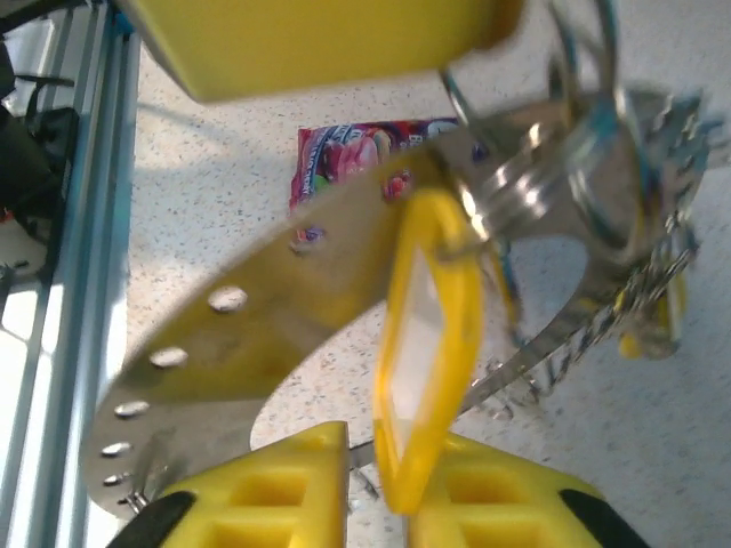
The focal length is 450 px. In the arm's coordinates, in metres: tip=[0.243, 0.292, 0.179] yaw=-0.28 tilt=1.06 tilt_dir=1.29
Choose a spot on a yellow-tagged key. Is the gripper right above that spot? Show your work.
Yellow-tagged key: pixel (417, 428)
Where the gripper would land: (378, 526)
Error right in the image ≈ 0.006 m
Error up in the image ≈ -0.007 m (measured in the arm's xy plane; from this camera angle, the point appears above the landing spot)
Image right, in the arm's axes = (cos(yaw), sin(yaw)) = (cos(-0.28), sin(-0.28)) = (0.961, -0.276)
Image up, in the arm's axes = (-sin(yaw), cos(yaw)) = (0.276, 0.961)
Move = error right × image right + error up × image up = 0.006 × (0.961, -0.276) + (-0.007) × (0.276, 0.961) = (0.004, -0.008) m
Target = tip + move = (0.243, 0.292) + (0.004, -0.008) = (0.247, 0.284) m
Length of the move = √(0.004² + (-0.008)²) = 0.009 m
Lined up (within 0.02 m)? 0.009 < 0.02, so yes
